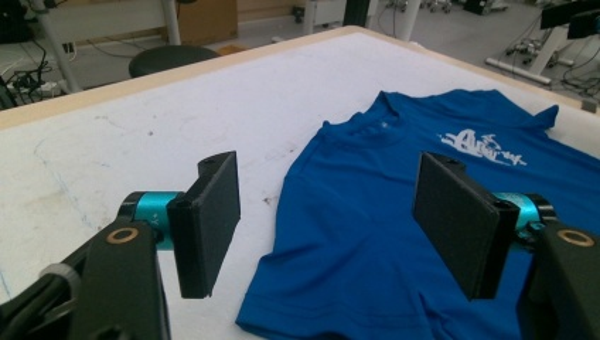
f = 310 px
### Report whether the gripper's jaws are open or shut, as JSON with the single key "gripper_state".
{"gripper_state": "open"}

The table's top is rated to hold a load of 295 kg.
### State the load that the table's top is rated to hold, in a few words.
295 kg

### Tell me how far it is between the surface at (146, 296) and the shirt at (395, 142). In mm, please.
around 328 mm

### So how far is the surface at (188, 17) from the surface at (490, 230) in mm?
around 2371 mm

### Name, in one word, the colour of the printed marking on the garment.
White

### Give me the depth of the surface at (217, 322). In mm, please.
around 187 mm

### Would you say the surface at (290, 41) or the shirt at (395, 142) is farther from the camera?
the surface at (290, 41)

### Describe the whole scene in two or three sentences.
A blue shirt with a white print lies on a white table with a pale wooden edge, seen between two black gripper jaws with teal parts. Behind the table are a dark round seat, table or desk legs, cables and other equipment on a grey floor.

